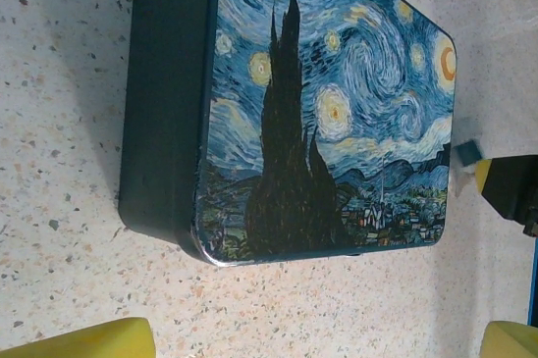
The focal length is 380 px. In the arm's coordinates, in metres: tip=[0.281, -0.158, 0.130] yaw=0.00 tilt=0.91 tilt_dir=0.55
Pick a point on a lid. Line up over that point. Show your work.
Lid: at (325, 159)
Going straight down, the gripper lands at: (124, 264)
Offset right in the image ≈ 0.053 m
Offset up in the image ≈ 0.047 m
Image right, in the arm's axes = (cos(yaw), sin(yaw)) = (cos(0.00), sin(0.00)) = (1.000, 0.000)
Image up, in the arm's axes = (-sin(yaw), cos(yaw)) = (0.000, 1.000)
Move = offset right × image right + offset up × image up = 0.053 × (1.000, 0.000) + 0.047 × (0.000, 1.000) = (0.053, 0.047) m
Target = tip + move = (0.281, -0.158) + (0.053, 0.047) = (0.334, -0.111) m
Length of the move = √(0.053² + 0.047²) = 0.071 m
Lined up before moving (within 0.02 m)? 0.071 ≥ 0.02, so no
